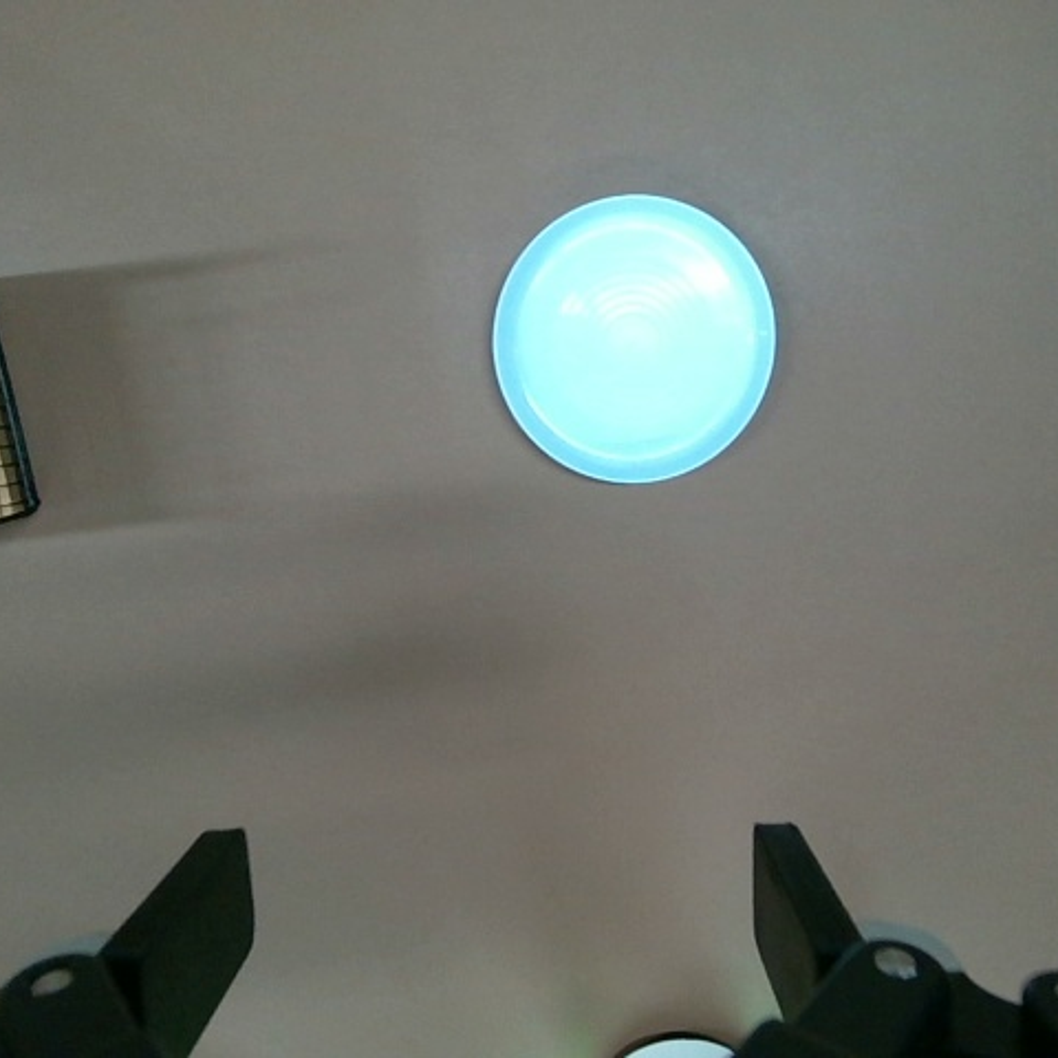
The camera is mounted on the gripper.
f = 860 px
Tell me if the plate at column 633, row 314 would slide into a 45cm opening without touching the sides. -> Yes.
For this image, determine the depth of the plate at column 633, row 314. Round it. Use a full sentence. -> Looking through the camera, the plate at column 633, row 314 is about 57cm away.
